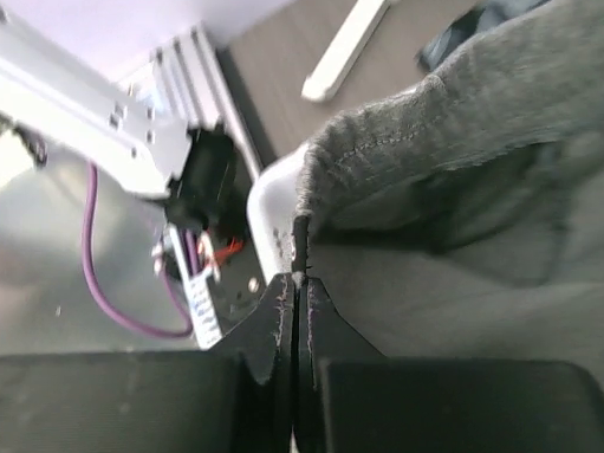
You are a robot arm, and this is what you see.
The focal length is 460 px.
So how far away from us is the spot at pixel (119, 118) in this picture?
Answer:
13.4 inches
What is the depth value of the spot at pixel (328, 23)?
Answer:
23.0 inches
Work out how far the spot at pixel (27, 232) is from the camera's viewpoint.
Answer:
25.5 inches
